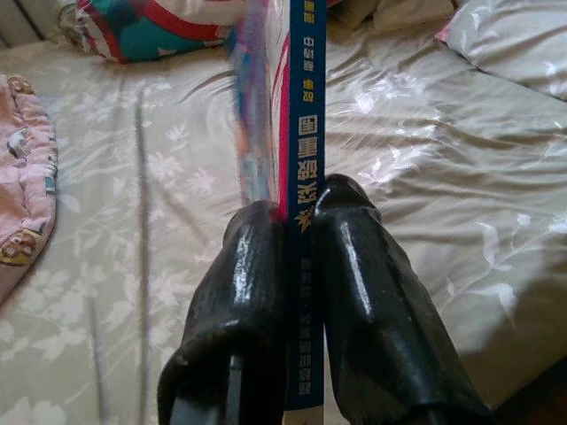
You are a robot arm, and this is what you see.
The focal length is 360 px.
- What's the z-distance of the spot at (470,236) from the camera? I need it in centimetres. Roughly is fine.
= 48
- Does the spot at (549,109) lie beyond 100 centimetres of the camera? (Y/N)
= N.
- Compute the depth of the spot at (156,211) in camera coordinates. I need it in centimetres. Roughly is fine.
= 60
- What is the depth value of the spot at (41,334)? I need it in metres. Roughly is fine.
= 0.46
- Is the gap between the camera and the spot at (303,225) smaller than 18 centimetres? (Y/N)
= Y.
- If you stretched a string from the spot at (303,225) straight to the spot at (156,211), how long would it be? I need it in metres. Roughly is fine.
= 0.56
